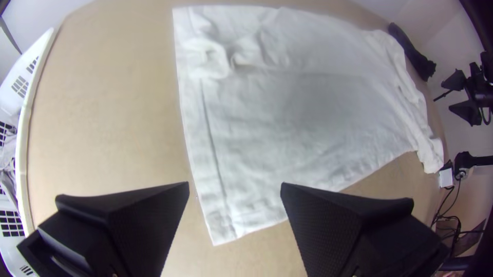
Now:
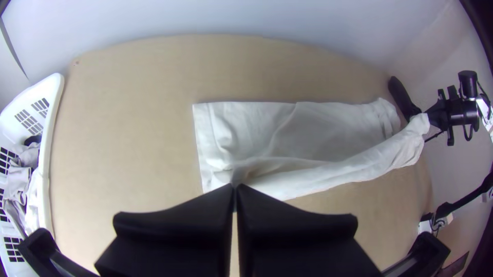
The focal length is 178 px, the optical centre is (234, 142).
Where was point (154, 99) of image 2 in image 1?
[136, 13]
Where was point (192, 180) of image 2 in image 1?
[165, 63]
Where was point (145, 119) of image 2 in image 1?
[125, 27]
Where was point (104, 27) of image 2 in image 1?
out of view
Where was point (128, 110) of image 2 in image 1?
[110, 26]
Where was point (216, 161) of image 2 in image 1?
[192, 41]
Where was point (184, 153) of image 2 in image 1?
[159, 43]
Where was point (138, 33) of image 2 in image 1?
out of view
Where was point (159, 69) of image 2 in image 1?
out of view
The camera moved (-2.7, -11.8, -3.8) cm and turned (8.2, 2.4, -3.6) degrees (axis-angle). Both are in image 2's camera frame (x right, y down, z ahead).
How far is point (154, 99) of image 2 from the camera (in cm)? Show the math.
Match in image 1: (136, 13)
Lens distortion: too large to triangulate
Depth ≈ 25.5 cm
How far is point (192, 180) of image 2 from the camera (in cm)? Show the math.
Match in image 1: (165, 63)
Lens distortion: too large to triangulate
Depth ≈ 22.4 cm
